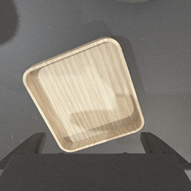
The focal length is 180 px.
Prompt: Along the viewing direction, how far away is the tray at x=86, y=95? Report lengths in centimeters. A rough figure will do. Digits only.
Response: 17

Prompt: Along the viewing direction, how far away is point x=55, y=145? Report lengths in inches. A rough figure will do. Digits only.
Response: 8

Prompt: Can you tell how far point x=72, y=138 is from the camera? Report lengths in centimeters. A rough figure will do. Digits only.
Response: 19

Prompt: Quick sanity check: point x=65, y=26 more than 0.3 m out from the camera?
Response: No.

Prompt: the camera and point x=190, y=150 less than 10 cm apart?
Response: No.

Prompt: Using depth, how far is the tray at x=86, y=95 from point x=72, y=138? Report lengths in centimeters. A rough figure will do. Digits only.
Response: 5

